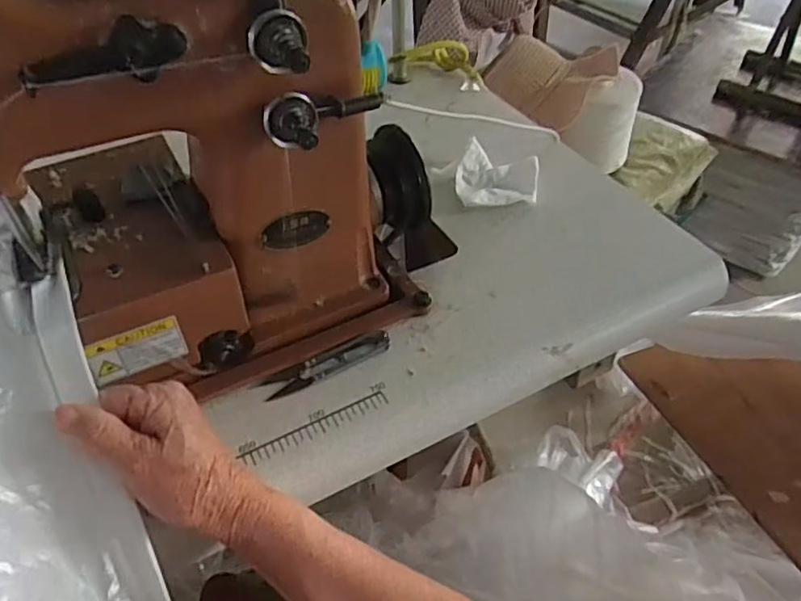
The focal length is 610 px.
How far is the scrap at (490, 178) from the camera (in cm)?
62.2
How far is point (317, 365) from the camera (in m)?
0.47
